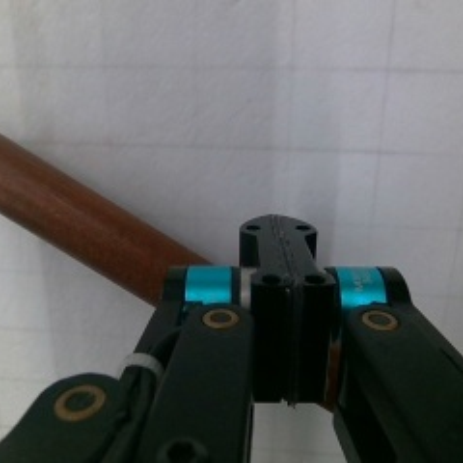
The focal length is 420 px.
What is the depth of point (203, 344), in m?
0.06
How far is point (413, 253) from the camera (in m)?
0.12
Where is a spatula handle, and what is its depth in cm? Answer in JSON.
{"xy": [56, 211], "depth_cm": 10.6}
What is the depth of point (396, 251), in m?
0.12
